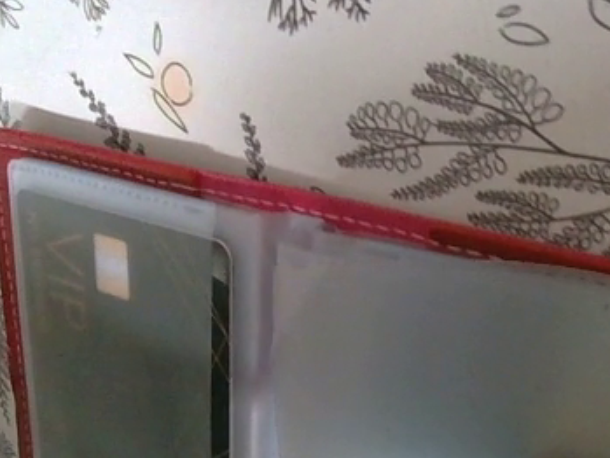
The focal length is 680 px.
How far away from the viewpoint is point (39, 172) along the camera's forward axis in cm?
13.2

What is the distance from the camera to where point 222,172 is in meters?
0.118

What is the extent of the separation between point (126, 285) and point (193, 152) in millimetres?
26

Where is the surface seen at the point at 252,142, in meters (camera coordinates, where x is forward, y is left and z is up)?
(0.113, 0.008, 0.014)

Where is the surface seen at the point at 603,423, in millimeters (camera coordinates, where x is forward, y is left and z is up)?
(84, -38, -25)

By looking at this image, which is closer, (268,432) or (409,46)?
(409,46)

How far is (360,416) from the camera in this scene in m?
0.104

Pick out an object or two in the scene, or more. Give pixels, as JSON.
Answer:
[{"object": "clear inner pocket leaf", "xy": [388, 413]}]

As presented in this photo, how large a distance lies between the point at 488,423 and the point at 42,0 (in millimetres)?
113

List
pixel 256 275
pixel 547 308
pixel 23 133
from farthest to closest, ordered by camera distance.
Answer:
pixel 23 133, pixel 256 275, pixel 547 308

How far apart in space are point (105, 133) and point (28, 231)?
0.96 inches

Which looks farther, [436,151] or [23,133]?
[23,133]

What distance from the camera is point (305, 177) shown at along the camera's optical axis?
10.8 cm

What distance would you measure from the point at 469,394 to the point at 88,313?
75 millimetres

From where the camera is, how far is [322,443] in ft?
0.360

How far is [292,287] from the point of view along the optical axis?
0.106 metres

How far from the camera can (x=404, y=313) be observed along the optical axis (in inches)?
3.79

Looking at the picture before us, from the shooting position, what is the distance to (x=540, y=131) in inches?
3.30
